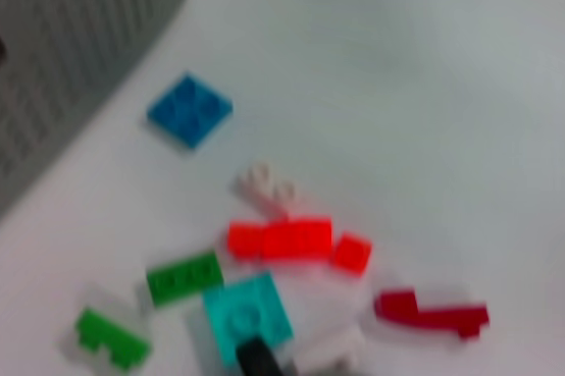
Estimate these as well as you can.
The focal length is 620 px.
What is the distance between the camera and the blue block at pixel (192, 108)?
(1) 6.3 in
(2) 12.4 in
2
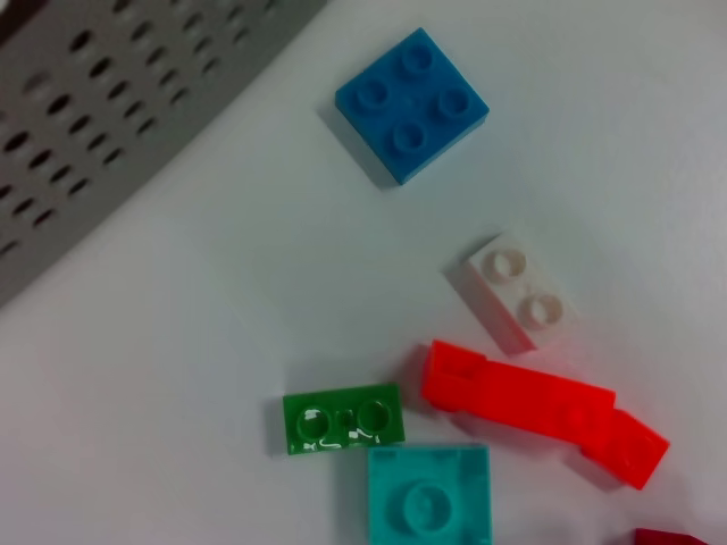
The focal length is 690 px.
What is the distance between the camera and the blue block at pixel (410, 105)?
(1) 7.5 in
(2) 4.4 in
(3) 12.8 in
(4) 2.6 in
1
